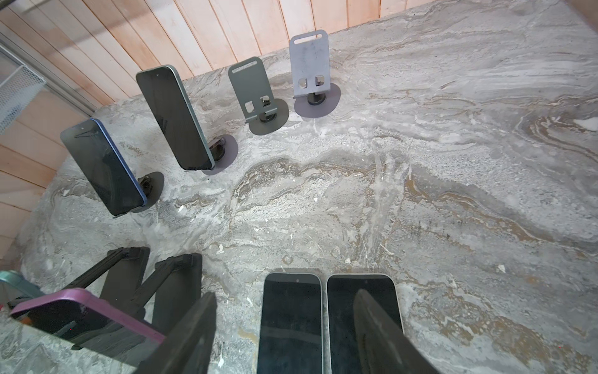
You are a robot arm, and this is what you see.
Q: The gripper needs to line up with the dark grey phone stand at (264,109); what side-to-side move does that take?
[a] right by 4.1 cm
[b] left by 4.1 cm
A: b
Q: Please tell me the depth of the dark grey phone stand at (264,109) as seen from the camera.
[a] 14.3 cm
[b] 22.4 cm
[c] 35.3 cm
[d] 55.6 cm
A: c
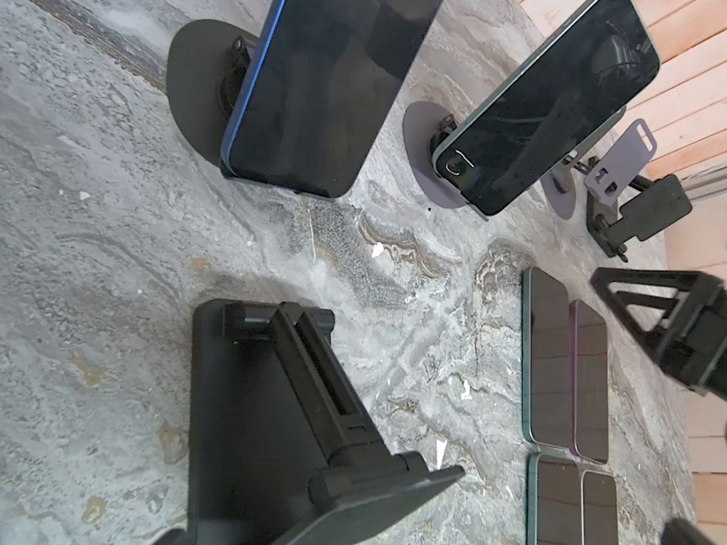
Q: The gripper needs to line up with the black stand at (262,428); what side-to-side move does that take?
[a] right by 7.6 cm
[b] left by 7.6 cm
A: b
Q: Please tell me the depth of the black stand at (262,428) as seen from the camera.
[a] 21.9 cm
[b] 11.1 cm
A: a
